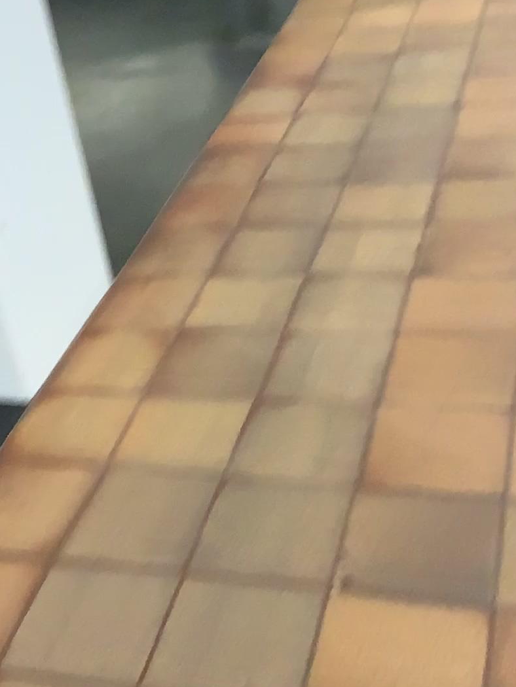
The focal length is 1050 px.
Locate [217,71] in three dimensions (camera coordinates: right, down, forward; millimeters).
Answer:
(-153, -1002, 3900)

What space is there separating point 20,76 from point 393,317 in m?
0.95

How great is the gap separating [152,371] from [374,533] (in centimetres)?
70

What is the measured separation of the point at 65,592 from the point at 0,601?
0.37 ft

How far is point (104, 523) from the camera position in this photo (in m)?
1.90

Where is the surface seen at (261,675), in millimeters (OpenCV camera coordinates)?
(5, 503, 1576)

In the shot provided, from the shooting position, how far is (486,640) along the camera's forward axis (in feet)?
5.20

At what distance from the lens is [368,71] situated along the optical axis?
12.0 ft

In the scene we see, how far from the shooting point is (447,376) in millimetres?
2141

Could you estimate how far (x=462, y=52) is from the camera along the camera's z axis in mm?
3693

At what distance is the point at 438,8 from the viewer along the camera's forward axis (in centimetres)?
412

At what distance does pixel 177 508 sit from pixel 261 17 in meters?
2.98

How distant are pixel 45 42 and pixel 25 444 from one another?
88 cm

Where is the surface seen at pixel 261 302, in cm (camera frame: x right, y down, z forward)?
(1, -10, 247)

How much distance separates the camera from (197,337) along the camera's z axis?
94.0 inches

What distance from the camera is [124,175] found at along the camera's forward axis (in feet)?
10.5

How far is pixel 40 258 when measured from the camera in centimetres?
231
